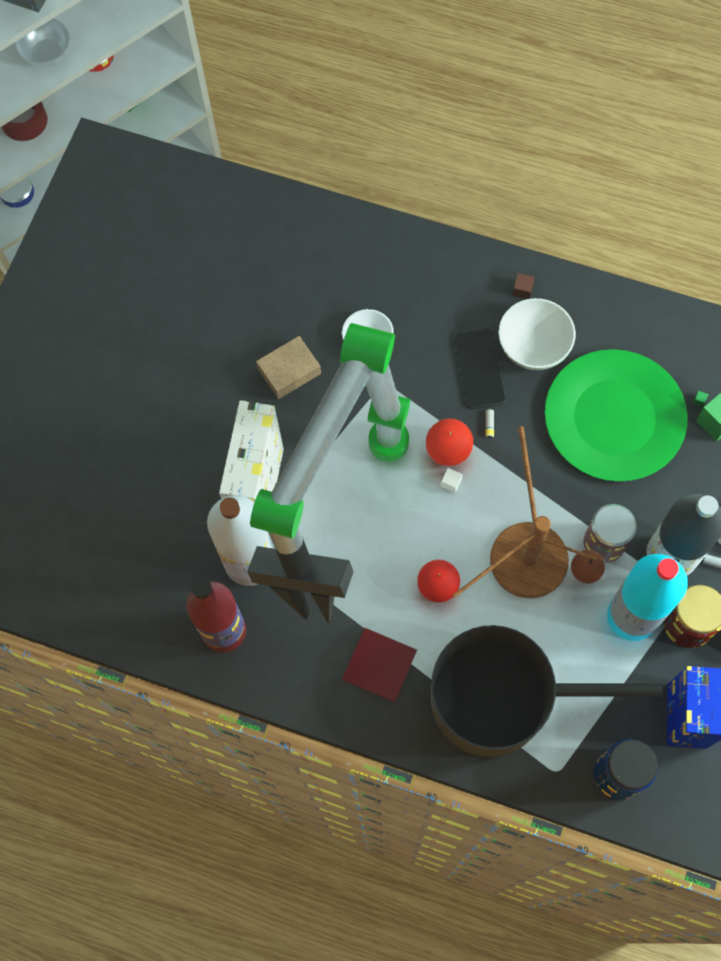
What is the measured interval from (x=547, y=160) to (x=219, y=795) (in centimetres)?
187.7

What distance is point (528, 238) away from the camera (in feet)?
11.64

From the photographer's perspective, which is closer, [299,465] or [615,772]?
[299,465]

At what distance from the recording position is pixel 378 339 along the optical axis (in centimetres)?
175.6

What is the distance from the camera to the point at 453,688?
7.401 ft

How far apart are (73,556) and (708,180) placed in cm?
212.0

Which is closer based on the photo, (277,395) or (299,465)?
(299,465)

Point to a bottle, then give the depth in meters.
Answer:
(687, 531), 2.078 meters

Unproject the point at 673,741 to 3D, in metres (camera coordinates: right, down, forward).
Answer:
(0.509, 0.425, 2.177)

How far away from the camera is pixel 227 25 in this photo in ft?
12.42

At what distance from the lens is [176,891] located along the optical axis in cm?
302.3

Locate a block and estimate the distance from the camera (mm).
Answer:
(523, 286), 2468 mm

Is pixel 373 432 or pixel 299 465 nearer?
pixel 299 465

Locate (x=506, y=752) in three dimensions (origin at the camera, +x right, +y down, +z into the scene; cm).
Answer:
(23.8, 44.2, 218.0)

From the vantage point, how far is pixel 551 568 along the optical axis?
2310mm

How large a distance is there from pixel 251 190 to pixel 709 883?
5.135ft

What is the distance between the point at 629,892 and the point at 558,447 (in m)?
0.81

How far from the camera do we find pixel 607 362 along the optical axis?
2436 mm

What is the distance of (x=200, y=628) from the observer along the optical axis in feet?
6.99
